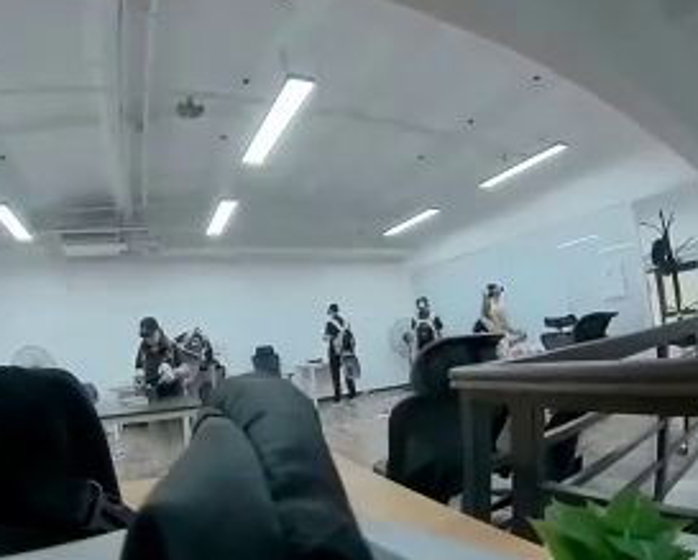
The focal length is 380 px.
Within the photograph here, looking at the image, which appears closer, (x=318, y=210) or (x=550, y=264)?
(x=550, y=264)

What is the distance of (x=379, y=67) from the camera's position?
3687mm

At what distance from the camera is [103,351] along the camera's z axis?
505.0 centimetres

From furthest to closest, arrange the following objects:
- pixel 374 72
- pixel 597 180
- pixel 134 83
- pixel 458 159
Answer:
1. pixel 458 159
2. pixel 597 180
3. pixel 374 72
4. pixel 134 83

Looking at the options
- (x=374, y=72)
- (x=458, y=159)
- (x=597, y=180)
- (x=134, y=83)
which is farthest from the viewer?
(x=458, y=159)

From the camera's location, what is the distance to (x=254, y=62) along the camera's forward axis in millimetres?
3250

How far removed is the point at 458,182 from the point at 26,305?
24.283ft

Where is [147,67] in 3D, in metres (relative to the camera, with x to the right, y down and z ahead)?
(-1.616, -1.831, 2.756)

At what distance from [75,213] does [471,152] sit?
6086 millimetres

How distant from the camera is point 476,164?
6.20 m

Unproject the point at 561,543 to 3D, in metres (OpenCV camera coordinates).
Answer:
(0.228, 0.260, 0.332)

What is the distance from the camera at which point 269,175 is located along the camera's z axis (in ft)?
17.79

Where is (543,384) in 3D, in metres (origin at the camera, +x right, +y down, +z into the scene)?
(0.388, 0.199, 0.729)

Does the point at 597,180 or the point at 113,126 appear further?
the point at 597,180

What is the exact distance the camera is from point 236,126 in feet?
13.56

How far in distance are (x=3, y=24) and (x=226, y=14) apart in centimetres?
166.3

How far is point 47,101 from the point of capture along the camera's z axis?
2727mm

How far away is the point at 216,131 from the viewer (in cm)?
412.6

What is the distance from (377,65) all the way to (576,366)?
3.73m

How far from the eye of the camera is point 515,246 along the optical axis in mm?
5928

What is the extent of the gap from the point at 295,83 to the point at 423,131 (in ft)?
9.22

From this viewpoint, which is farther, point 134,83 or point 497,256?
point 497,256

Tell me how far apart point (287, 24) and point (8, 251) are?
538.8 centimetres
